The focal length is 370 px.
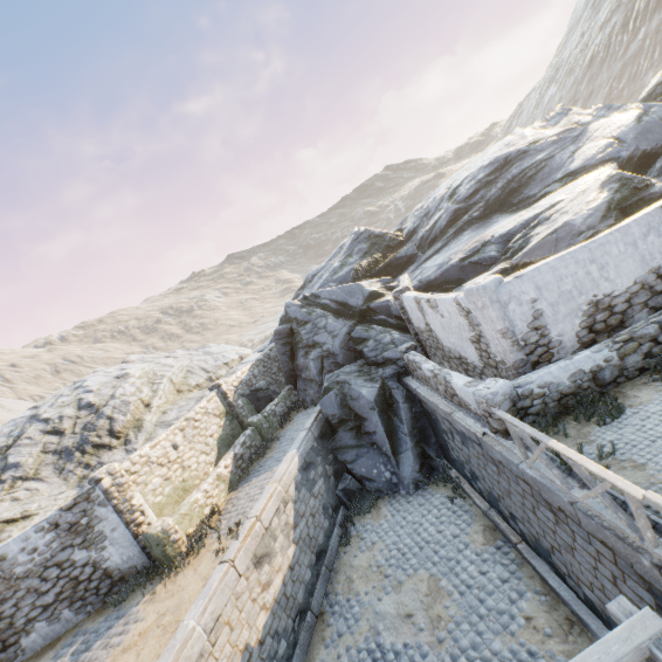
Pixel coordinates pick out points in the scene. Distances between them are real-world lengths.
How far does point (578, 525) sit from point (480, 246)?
12563 mm

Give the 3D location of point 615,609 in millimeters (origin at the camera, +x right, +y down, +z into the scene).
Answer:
(3539, 3455, 4595)

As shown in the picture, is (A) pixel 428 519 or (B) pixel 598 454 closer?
(B) pixel 598 454

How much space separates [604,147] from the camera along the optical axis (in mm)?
16675

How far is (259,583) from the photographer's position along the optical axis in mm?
9792

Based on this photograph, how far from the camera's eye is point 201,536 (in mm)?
11349

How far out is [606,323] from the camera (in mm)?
8086

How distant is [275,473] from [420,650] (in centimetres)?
613

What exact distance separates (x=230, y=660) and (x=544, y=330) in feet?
32.6

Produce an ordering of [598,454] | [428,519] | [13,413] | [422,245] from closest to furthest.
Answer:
[598,454] < [428,519] < [422,245] < [13,413]

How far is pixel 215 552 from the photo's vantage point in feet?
32.8

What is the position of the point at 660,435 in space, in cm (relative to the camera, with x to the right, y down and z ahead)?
(558, 177, 617)

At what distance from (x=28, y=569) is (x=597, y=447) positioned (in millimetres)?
13955

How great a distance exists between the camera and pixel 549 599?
801 centimetres

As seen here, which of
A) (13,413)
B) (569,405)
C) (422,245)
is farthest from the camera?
(13,413)

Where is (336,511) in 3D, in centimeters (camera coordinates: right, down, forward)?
(23, 670, 1407)

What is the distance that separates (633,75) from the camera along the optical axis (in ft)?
221

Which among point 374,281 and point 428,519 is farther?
point 374,281

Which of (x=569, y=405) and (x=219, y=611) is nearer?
(x=569, y=405)

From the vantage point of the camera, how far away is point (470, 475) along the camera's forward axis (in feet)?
37.3

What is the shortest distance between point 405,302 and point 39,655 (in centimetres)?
1439

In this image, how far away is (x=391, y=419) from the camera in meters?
14.6

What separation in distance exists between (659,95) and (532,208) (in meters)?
14.2
